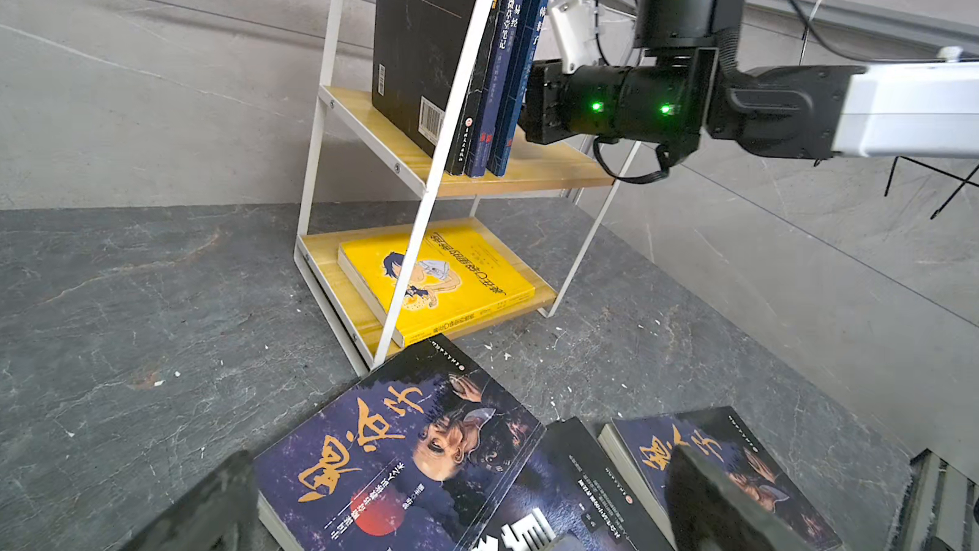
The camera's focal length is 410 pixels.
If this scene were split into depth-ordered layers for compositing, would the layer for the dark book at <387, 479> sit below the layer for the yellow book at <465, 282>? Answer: No.
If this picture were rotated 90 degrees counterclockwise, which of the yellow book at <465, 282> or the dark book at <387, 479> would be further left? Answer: The yellow book.
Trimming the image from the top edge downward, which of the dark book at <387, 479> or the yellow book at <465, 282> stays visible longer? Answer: The dark book.
